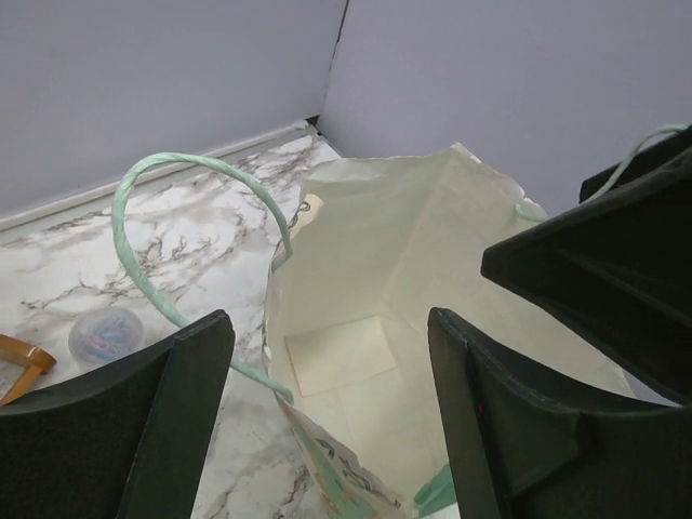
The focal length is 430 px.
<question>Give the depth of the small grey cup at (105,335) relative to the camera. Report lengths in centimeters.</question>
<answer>37.3 centimeters or so.</answer>
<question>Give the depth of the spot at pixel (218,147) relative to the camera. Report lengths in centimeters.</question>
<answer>It's about 62.0 centimeters away.</answer>
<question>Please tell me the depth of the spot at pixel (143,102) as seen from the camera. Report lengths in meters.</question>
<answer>The camera is 0.487 meters from the spot at pixel (143,102).</answer>
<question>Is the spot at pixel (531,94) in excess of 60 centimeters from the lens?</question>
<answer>nope</answer>
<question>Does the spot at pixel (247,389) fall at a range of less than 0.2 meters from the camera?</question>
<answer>nope</answer>
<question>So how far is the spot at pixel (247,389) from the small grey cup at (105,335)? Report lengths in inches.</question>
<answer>Approximately 5.6 inches.</answer>
